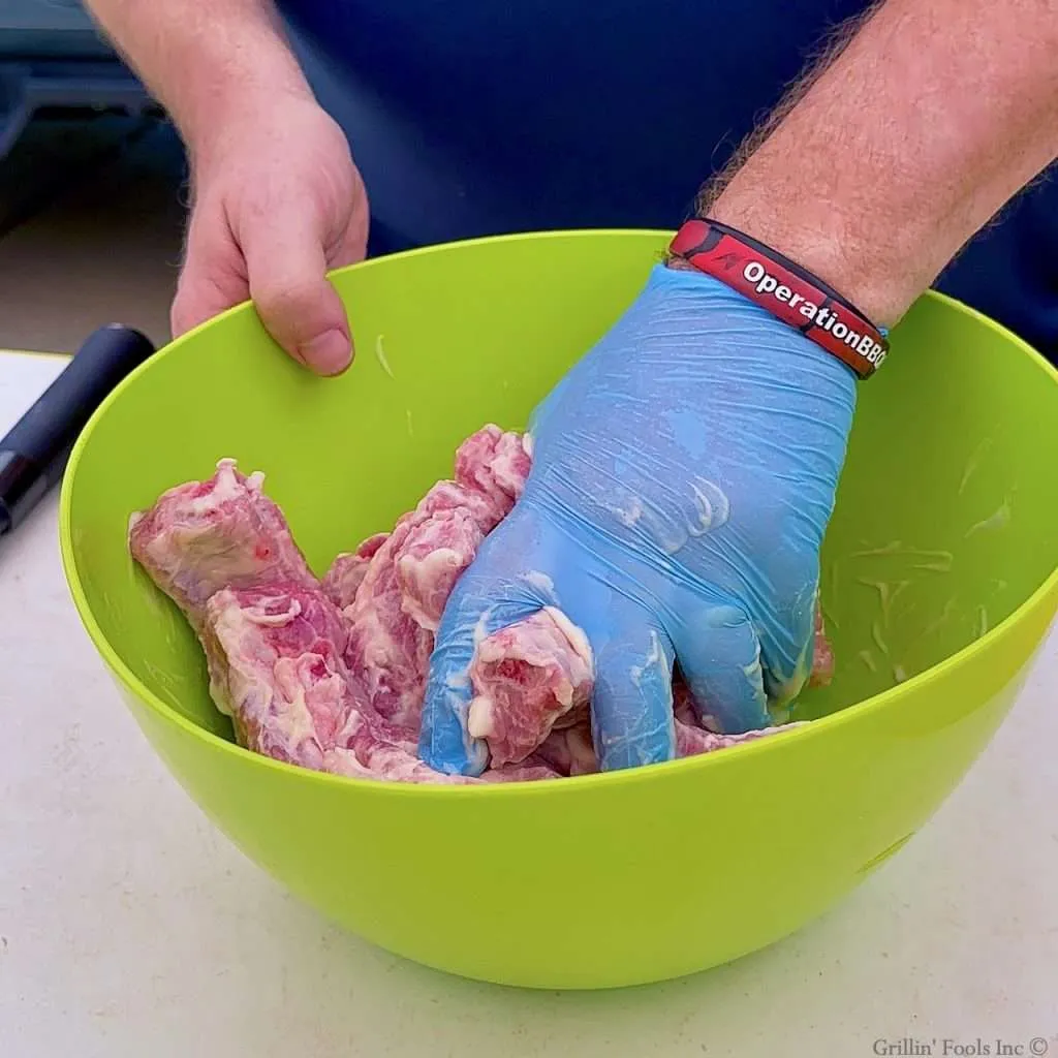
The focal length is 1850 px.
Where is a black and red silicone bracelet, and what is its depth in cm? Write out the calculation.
Pixel: (783, 292)
Edges: (684, 226), (884, 358)
Size in pixels = √((884 - 684)² + (358 - 226)²) = 240 px
True size ≈ 7.4 cm
Distance from the camera = focal length × true size / size in pixels = 1850 × 7.4 / 240 = 57.0 cm
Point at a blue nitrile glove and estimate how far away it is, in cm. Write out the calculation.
Pixel: (664, 524)
Edges: (478, 774), (775, 320)
Size in pixels = √((775 - 478)² + (774 - 320)²) = 543 px
True size ≈ 16.6 cm
Distance from the camera = focal length × true size / size in pixels = 1850 × 16.6 / 543 = 56.6 cm
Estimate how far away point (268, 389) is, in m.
0.64
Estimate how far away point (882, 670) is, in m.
0.65
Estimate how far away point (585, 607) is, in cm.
55.4
